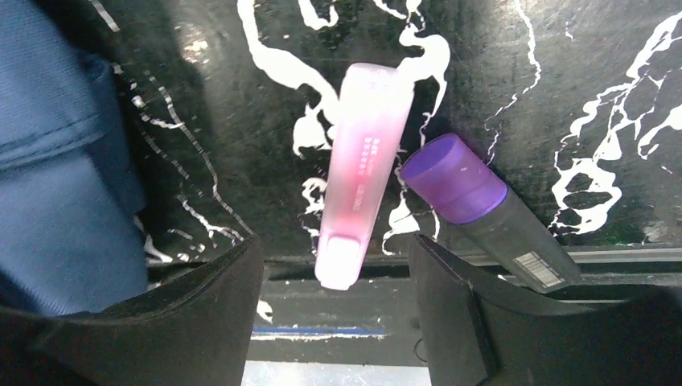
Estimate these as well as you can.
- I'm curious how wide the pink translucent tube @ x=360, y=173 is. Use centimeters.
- Approximately 2.3 cm.
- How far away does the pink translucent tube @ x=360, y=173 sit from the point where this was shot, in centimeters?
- Maybe 13.3 cm.
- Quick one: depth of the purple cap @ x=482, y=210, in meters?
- 0.132 m.
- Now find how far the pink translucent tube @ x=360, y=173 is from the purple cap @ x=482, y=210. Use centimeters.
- roughly 4.8 cm
